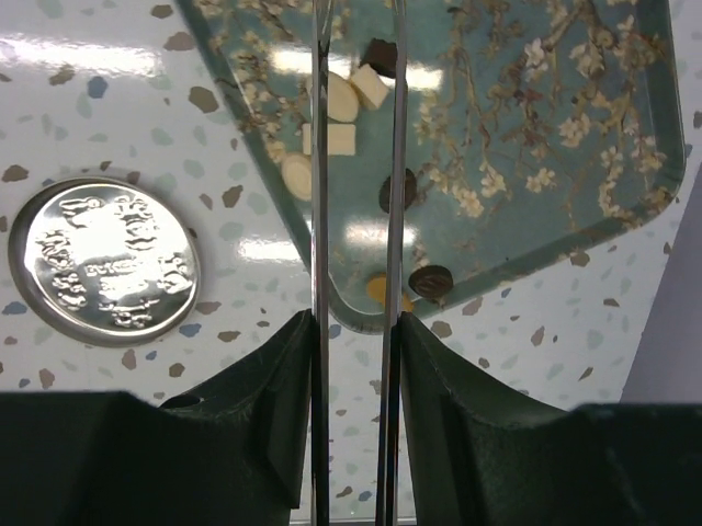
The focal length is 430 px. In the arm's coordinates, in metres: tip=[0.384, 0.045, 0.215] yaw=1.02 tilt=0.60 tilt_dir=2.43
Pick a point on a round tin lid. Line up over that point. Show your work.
Round tin lid: at (103, 262)
Going straight down, the gripper lands at: (330, 221)
Gap right in the image ≈ -0.177 m
Gap up in the image ≈ -0.030 m
Image right, in the arm's axes = (cos(yaw), sin(yaw)) = (cos(1.02), sin(1.02)) = (0.523, 0.852)
Image up, in the arm's axes = (-sin(yaw), cos(yaw)) = (-0.852, 0.523)
Move = gap right · image right + gap up · image up = -0.177 · (0.523, 0.852) + (-0.030) · (-0.852, 0.523) = (-0.067, -0.166) m
Goal = tip + move = (0.384, 0.045) + (-0.067, -0.166) = (0.317, -0.121) m
Length of the move = √((-0.067)² + (-0.166)²) = 0.179 m
Lined up before moving (within 0.02 m)? 0.179 ≥ 0.02, so no
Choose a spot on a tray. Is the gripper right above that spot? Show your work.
Tray: at (546, 150)
Going straight down, the gripper lands at: (330, 221)
Gap right in the image ≈ 0.170 m
Gap up in the image ≈ 0.054 m
Image right, in the arm's axes = (cos(yaw), sin(yaw)) = (cos(1.02), sin(1.02)) = (0.523, 0.852)
Image up, in the arm's axes = (-sin(yaw), cos(yaw)) = (-0.852, 0.523)
Move = gap right · image right + gap up · image up = 0.170 · (0.523, 0.852) + 0.054 · (-0.852, 0.523) = (0.043, 0.173) m
Goal = tip + move = (0.384, 0.045) + (0.043, 0.173) = (0.427, 0.218) m
Length of the move = √(0.043² + 0.173²) = 0.178 m
Lined up (within 0.02 m)? 0.178 ≥ 0.02, so no
